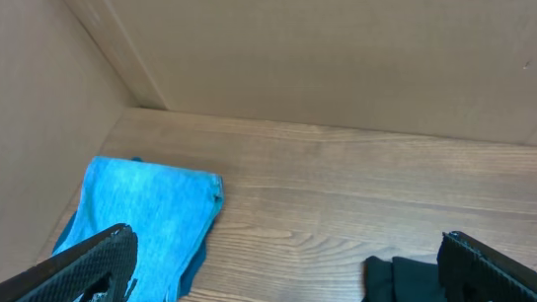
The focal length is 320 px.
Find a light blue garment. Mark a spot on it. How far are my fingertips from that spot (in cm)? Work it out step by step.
Where the fingertips would meet: at (287, 242), depth ≈ 9.5 cm
Light blue garment: at (163, 198), depth ≈ 55.5 cm
Forward = object depth - fingertip depth = 55.5 - 9.5 = 46.0 cm
Right of the fingertips ≈ -22.0 cm
Down from the fingertips ≈ 8.8 cm
Straight-line distance = √(forward² + right² + down²) = √(46.0² + (-22.0)² + 8.8²) = 51.7 cm
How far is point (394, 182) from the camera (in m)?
0.653
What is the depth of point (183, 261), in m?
0.507
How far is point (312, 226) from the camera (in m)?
0.609
